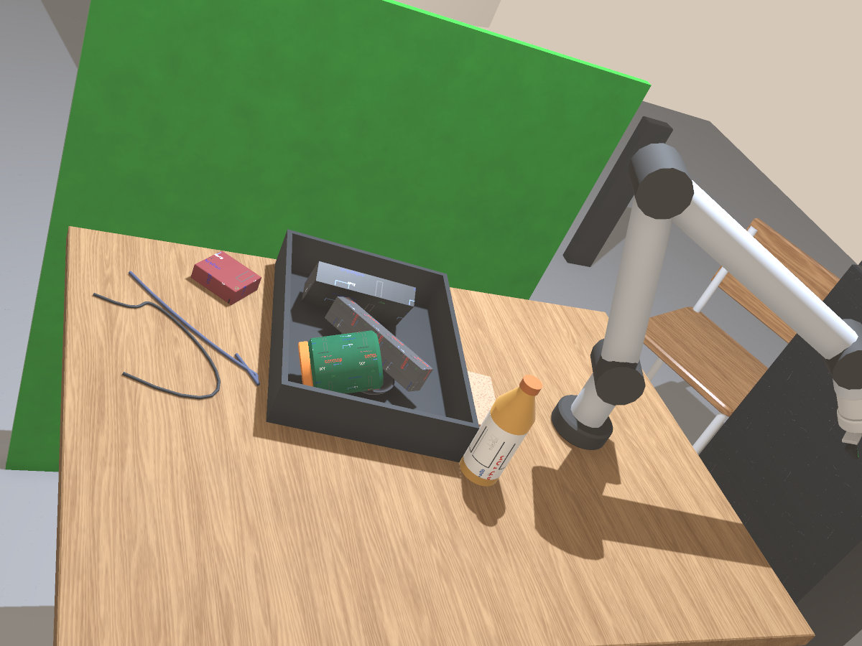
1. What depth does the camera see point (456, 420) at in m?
1.30 metres
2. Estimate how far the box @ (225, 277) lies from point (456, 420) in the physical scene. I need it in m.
0.45 metres
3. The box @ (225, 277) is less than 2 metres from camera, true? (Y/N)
Y
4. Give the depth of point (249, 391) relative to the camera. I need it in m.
1.29 metres
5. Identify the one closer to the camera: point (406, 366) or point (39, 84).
Point (406, 366)
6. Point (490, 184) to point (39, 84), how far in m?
2.39 metres
